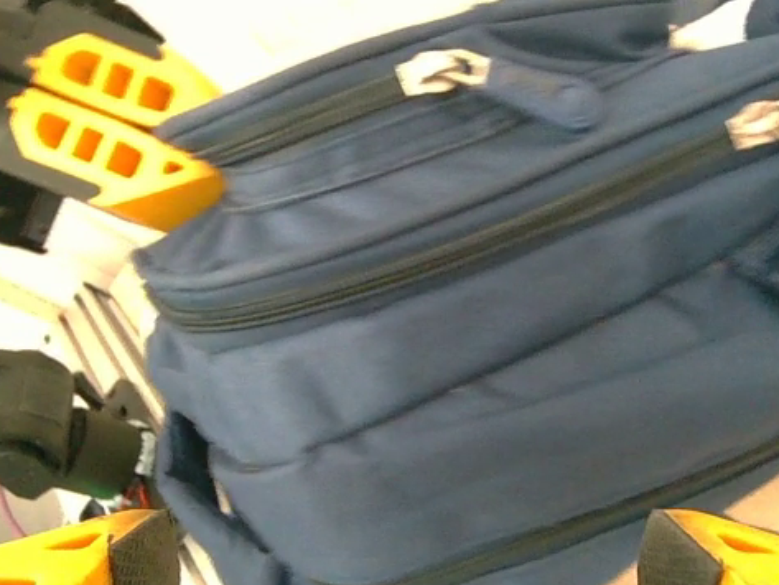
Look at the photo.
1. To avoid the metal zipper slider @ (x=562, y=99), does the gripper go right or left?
left
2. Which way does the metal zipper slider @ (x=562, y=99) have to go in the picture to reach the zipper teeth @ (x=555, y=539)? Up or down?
down
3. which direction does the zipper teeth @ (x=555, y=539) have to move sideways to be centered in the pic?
left
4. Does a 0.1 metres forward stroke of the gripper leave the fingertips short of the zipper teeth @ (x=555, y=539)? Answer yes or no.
no
